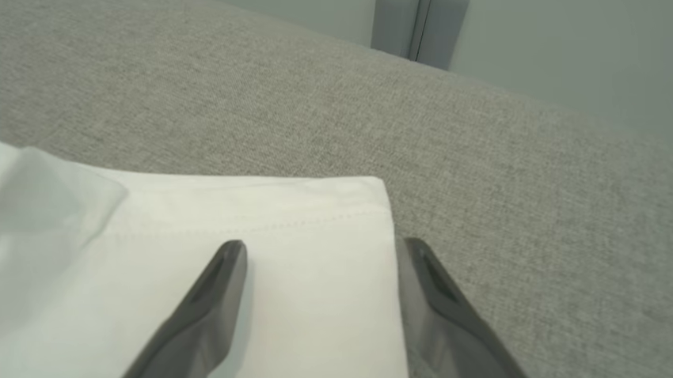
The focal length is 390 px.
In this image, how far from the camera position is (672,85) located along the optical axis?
16.05 inches

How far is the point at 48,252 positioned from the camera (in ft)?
0.314

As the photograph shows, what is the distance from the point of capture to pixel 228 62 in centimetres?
16.4

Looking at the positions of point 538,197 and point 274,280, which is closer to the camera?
point 274,280

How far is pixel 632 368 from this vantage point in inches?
3.89

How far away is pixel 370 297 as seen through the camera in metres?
0.104

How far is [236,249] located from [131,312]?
0.103 ft

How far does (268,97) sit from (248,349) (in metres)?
0.095

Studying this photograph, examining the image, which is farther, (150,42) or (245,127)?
(150,42)

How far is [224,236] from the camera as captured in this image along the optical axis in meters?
0.112

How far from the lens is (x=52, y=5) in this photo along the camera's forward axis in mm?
184

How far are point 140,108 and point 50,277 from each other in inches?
2.78

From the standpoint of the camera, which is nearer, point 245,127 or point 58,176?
point 58,176

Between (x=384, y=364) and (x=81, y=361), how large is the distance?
7.2 cm

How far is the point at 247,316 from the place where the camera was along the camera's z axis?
3.83 inches

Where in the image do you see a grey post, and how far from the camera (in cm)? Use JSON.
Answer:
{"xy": [442, 24], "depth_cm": 45.7}

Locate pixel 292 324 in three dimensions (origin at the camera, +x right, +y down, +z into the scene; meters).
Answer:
(-0.011, 0.035, 0.097)

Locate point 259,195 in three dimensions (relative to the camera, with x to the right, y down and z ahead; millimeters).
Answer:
(-24, 2, 119)
